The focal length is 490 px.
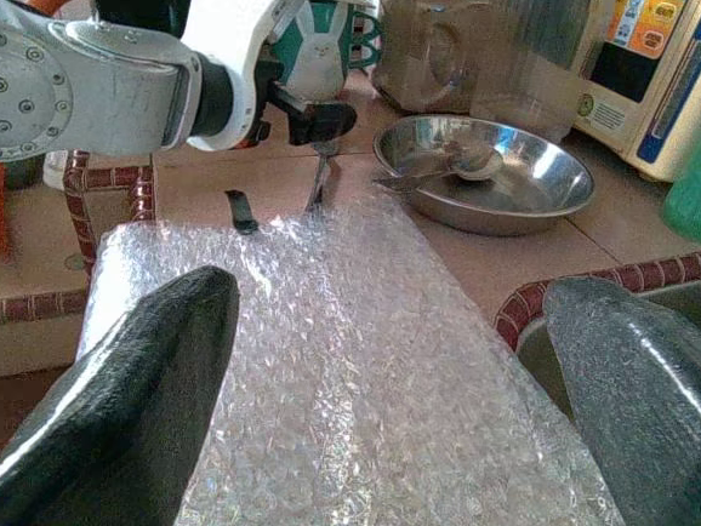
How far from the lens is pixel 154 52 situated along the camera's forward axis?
0.234m

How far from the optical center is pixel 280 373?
201mm

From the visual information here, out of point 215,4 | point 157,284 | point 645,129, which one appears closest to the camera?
point 157,284

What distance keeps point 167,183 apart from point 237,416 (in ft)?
0.717

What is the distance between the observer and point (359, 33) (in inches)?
18.98

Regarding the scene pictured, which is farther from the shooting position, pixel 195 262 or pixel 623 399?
pixel 195 262

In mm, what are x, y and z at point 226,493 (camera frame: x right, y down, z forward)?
(-41, 77, 162)

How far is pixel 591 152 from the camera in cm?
45.1

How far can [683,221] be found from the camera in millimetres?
355

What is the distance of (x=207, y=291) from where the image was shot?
8.6 centimetres

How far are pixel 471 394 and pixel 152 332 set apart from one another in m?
0.157

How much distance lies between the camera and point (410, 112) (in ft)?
1.604

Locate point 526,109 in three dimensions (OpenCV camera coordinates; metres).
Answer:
(0.160, -0.139, 0.434)

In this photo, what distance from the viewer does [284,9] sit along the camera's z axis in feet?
0.883

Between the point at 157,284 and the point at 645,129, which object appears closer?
the point at 157,284

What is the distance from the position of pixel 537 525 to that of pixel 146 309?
148 millimetres

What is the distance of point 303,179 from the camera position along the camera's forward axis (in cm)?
36.7

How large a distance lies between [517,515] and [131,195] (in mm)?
312

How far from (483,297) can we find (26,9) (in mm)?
261

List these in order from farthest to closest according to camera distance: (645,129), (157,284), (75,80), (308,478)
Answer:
(645,129) → (157,284) → (75,80) → (308,478)

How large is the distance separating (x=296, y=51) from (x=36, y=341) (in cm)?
34.8

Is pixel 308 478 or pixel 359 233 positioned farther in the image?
pixel 359 233

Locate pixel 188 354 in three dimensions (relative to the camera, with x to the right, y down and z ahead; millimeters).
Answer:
(-24, 14, 74)
